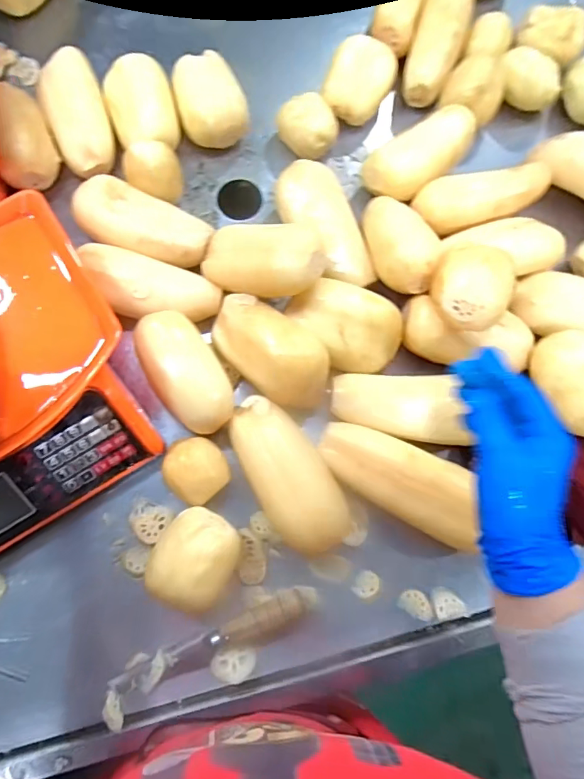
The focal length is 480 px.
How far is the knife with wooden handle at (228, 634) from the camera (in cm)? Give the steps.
Opposite edges: (119, 692), (314, 592)
Physical span ≈ 21.1 cm
Span in pixels = √((314 - 119)² + (692 - 592)²) = 219 px
Distance from the camera = focal length × physical span / span in pixels = 480 × 21.1 / 219 = 46.2 cm
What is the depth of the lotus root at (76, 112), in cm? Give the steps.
Opposite edges: (59, 48), (101, 174)
Physical span ≈ 16.6 cm
Span in pixels = √((101 - 59)² + (174 - 48)²) = 133 px
Distance from the camera = focal length × physical span / span in pixels = 480 × 16.6 / 133 = 59.9 cm
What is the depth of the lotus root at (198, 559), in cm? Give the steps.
Opposite edges: (217, 514), (171, 606)
Physical span ≈ 10.2 cm
Span in pixels = √((217 - 171)² + (606 - 514)²) = 103 px
Distance from the camera = focal length × physical span / span in pixels = 480 × 10.2 / 103 = 47.5 cm
